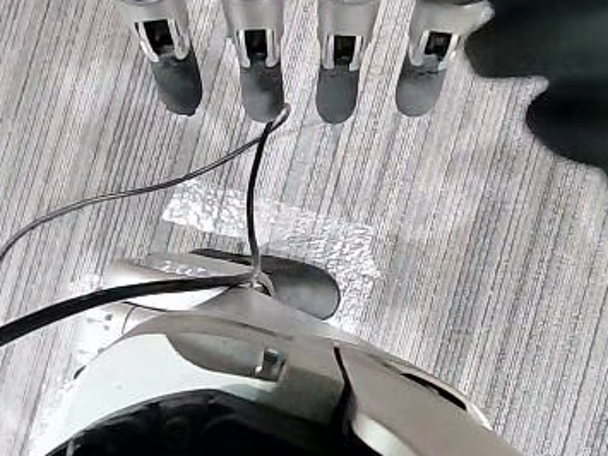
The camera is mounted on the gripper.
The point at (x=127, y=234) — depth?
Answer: 23.0 inches
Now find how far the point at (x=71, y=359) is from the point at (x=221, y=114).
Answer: 13.1 inches
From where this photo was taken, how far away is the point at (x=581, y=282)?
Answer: 23.2 inches
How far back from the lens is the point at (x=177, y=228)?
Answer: 23.0 inches
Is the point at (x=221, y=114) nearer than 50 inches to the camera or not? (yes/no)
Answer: Yes
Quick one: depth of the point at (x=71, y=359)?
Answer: 23.7 inches
